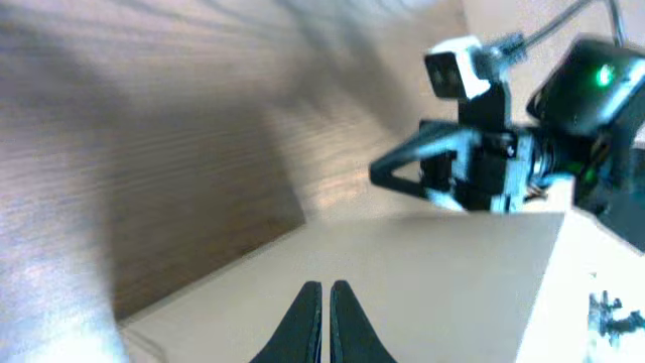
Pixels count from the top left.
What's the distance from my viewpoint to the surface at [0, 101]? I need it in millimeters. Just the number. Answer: 196
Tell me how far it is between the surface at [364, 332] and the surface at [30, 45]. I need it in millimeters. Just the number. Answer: 271
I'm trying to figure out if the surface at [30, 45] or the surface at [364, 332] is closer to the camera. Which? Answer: surface at [364, 332]
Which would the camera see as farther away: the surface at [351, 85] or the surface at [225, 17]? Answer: surface at [351, 85]
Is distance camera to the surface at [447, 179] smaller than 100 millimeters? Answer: No.
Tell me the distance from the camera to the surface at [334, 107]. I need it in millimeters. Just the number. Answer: 420
